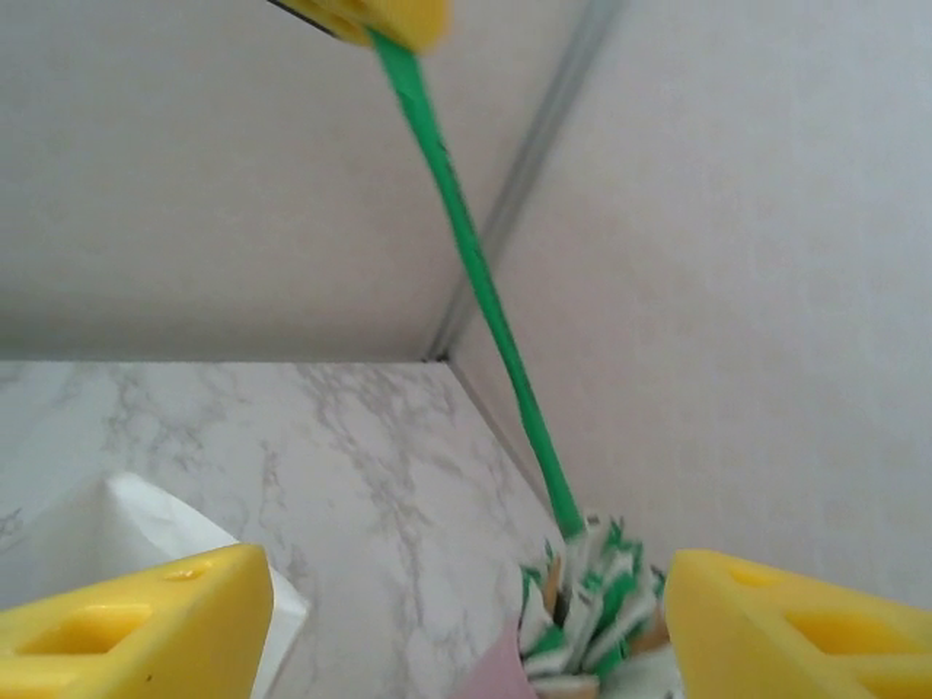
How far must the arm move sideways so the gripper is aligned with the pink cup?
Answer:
Right: 2.0 centimetres.
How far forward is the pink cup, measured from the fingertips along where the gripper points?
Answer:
19.5 centimetres.
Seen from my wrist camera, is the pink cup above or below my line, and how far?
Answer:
Down: 31.1 centimetres.
